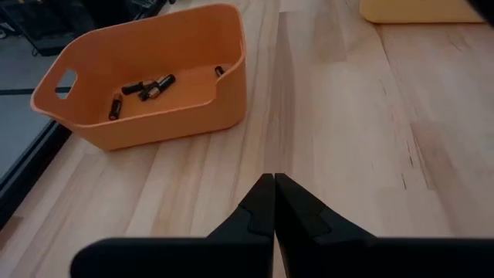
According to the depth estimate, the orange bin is 32 cm from the camera.
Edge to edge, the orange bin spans 20 cm.
